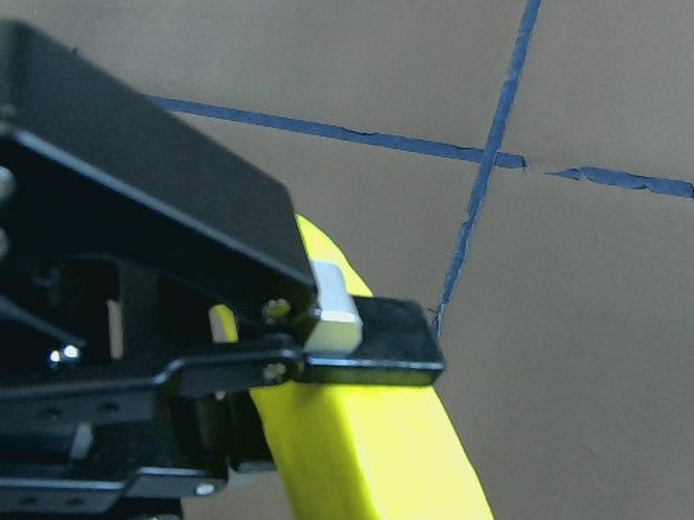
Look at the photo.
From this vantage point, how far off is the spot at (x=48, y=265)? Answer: 0.102 m.
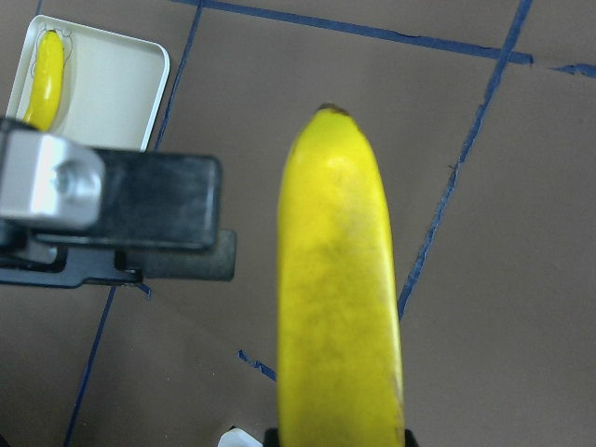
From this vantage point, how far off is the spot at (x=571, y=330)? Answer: 0.358 m.
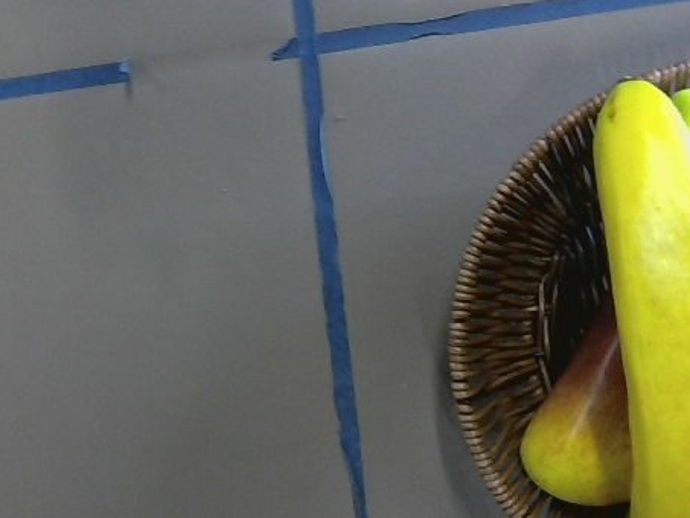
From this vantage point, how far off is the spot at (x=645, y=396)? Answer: 0.233 m.
